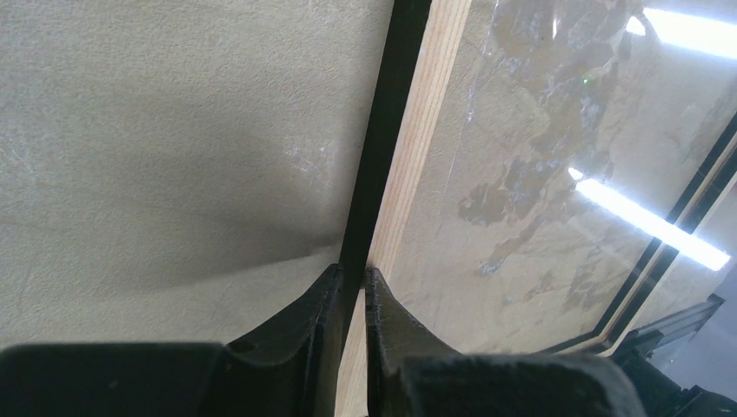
I'm trying to figure out if the point at 400,111 or the point at 202,114 is closer to the camera. Which?

The point at 202,114.

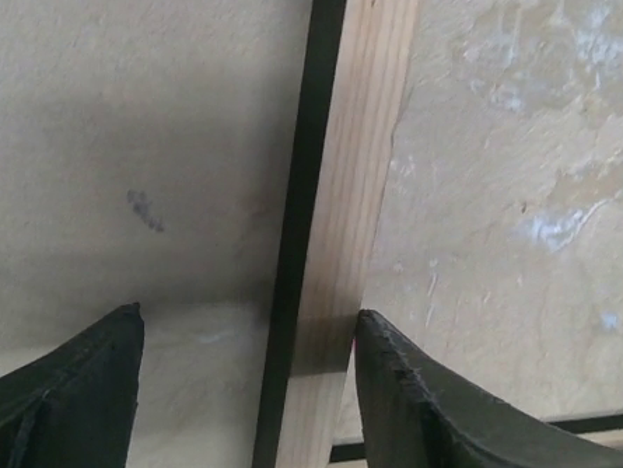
I'm trying to figure out if the point at 380,20 or the point at 146,317 is closer to the camera. Which?

The point at 380,20.

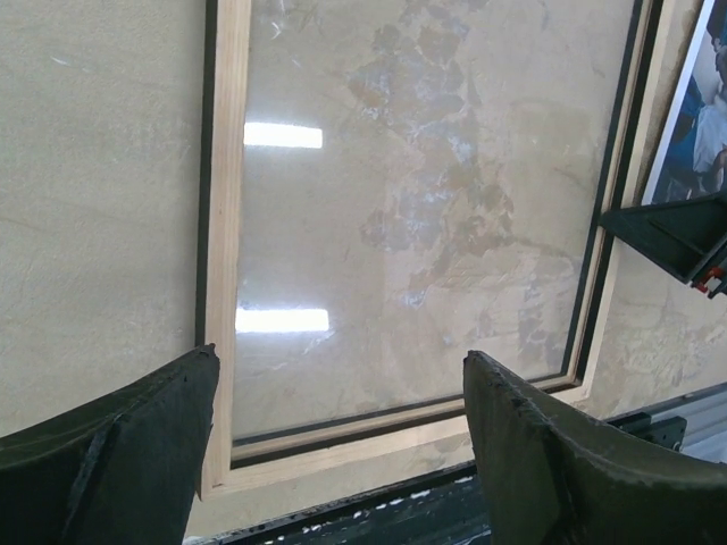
I'm trying to figure out if the point at 609,410 or the point at 642,34 is closer to the camera. Which?

The point at 642,34.

